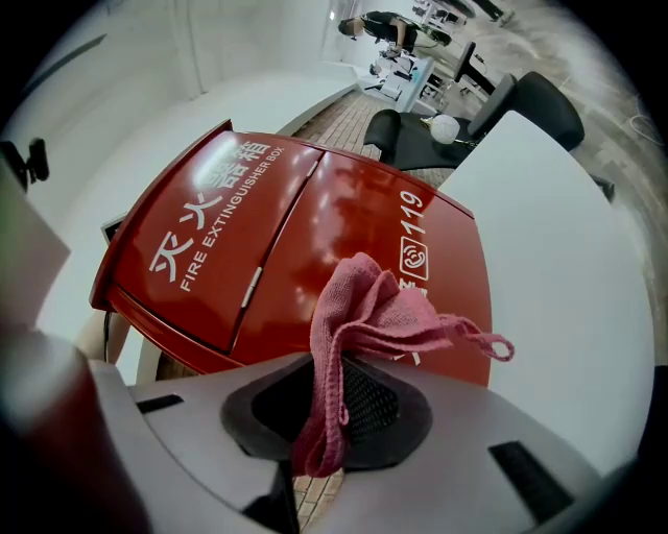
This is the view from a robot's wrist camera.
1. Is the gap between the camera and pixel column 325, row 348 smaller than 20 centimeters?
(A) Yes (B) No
(A)
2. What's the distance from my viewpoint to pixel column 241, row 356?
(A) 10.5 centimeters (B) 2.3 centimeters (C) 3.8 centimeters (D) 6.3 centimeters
(A)
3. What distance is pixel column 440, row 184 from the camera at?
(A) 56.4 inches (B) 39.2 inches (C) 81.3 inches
(B)
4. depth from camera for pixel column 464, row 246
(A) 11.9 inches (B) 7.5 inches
(B)
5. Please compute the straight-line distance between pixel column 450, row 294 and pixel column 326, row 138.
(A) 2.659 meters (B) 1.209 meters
(B)
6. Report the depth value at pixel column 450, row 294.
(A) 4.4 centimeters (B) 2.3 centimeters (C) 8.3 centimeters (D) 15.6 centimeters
(D)
